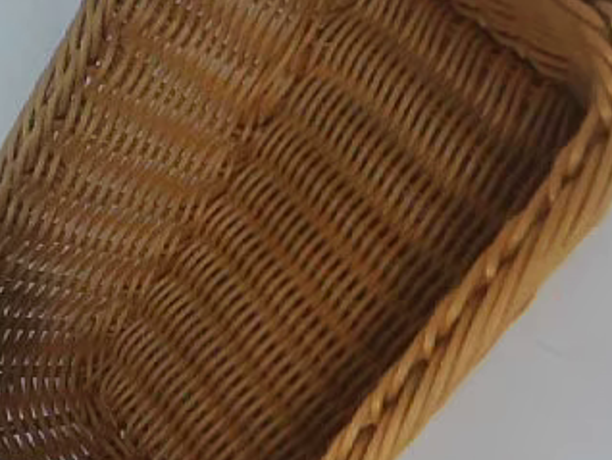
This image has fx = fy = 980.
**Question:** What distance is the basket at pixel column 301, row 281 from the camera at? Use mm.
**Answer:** Around 363 millimeters.

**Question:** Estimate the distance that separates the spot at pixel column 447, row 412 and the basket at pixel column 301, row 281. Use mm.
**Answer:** Around 75 millimeters.

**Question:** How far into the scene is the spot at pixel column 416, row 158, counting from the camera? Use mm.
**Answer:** Around 340 millimeters.

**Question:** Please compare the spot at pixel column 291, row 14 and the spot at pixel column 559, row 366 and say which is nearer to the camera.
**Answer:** The spot at pixel column 559, row 366.

